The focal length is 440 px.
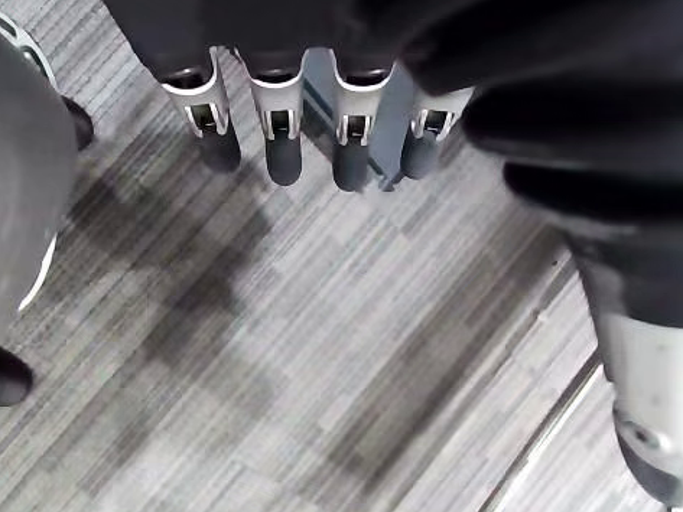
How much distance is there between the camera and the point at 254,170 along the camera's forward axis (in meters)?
0.601

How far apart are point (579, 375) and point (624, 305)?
0.763 m

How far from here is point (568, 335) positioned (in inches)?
35.02

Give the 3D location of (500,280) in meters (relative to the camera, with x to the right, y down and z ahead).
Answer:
(0.284, 0.045, 0.796)

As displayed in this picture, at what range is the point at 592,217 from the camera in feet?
0.280

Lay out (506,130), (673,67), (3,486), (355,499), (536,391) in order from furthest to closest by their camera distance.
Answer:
(536,391) → (355,499) → (3,486) → (506,130) → (673,67)

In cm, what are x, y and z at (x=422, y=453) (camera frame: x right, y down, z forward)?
(15.0, 36.9, 80.2)

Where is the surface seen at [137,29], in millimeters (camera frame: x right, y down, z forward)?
(-38, -42, 85)

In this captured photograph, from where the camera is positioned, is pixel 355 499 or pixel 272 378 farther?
pixel 355 499

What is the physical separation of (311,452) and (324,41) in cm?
72.5

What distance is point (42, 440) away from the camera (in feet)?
1.824

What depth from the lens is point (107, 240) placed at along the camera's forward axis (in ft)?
1.791

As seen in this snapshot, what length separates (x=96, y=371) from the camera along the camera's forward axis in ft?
1.858

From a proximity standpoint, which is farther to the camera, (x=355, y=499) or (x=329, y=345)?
(x=355, y=499)

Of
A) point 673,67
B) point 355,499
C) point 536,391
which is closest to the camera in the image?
point 673,67

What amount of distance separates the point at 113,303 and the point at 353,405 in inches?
15.84

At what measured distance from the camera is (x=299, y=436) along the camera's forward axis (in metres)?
0.697

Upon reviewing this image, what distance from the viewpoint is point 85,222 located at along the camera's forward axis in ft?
1.750

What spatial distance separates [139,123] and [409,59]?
539 millimetres

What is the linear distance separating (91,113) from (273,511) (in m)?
0.640

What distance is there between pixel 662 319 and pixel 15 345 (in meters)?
0.645

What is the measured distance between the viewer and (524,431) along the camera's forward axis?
0.895m
